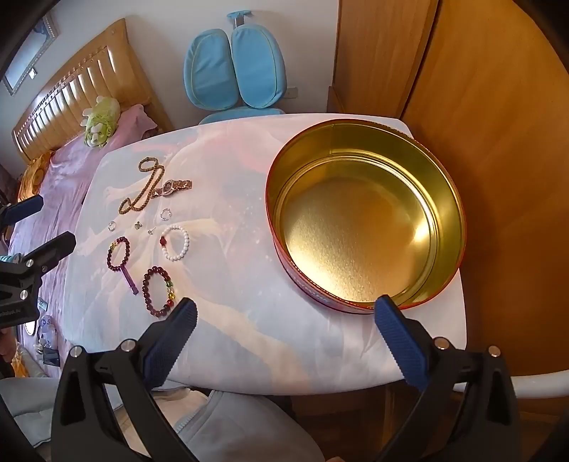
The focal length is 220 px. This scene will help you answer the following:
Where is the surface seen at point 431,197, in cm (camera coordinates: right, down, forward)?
(23.2, -6.3, 29.1)

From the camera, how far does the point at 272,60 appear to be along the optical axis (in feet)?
2.093

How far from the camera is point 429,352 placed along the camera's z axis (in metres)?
0.063

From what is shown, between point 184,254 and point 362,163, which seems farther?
point 362,163

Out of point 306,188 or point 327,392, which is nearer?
point 327,392

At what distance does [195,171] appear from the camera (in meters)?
0.363

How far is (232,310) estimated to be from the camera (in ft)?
0.897

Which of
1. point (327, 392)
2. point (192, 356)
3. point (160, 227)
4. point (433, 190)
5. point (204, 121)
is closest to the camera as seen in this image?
point (327, 392)

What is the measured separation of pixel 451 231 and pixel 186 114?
5.049ft

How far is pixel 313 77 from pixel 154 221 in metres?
1.207

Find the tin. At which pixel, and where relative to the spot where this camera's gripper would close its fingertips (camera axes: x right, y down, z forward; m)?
(362, 216), offset (0.110, -0.066, 0.180)

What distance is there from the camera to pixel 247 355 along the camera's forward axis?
0.820ft

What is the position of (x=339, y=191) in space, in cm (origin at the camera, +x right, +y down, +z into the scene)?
(8.0, -6.9, 32.4)

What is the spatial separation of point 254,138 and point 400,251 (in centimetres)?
32.4

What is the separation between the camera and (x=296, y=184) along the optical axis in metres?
0.330

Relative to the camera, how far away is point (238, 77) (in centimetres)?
72.6

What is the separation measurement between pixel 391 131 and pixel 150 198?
43.2cm

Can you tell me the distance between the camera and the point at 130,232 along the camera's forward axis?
0.325 m
